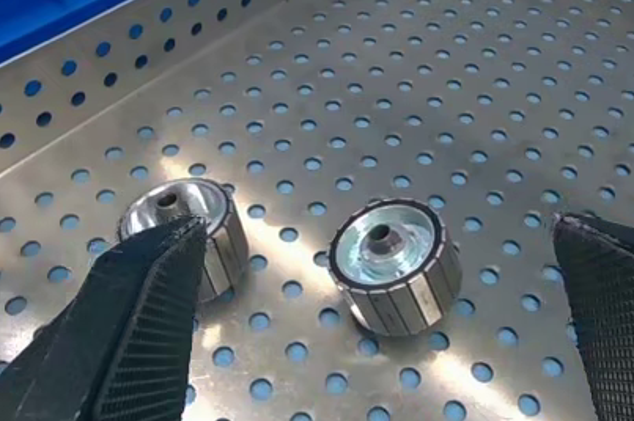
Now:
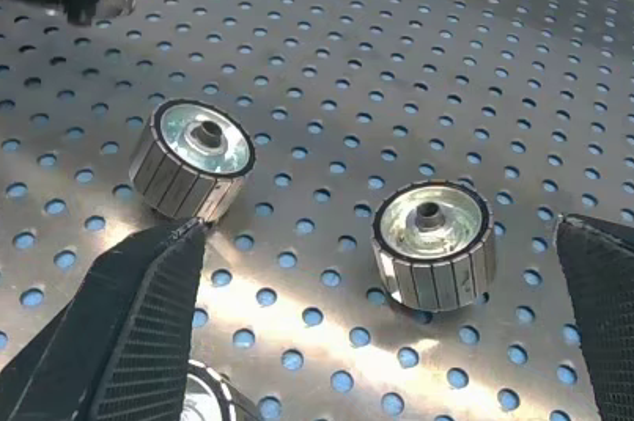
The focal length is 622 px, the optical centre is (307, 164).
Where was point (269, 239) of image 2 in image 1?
[510, 366]
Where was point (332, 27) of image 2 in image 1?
[596, 116]
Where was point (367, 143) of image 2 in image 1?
hidden
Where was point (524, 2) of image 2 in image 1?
out of view
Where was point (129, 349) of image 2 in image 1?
on the gripper
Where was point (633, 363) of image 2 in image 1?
on the gripper
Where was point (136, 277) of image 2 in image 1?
on the gripper
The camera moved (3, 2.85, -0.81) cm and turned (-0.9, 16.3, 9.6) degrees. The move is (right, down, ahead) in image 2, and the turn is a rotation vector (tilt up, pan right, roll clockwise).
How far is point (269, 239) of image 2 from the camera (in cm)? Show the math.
Match in image 1: (510, 366)
Lens distortion: small
Without the rotation = (510, 366) rotated by (0.9, -16.3, -9.6) degrees = (354, 324)
Shift in x = 354 - 269 = 85 px
Pixels from centre = 354 - 307 = 47 px
Depth = (focal length × move right - pixels from centre × move ahead) / shift = (622 × 3 - 47 × (-0.81)) / 85 = (1866 - (-38.07)) / 85 = 1904.07 / 85 = 22.4 cm
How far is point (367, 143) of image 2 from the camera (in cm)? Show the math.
Match in image 1: hidden, so can't triangulate
Depth by eye ≈ 26.1 cm
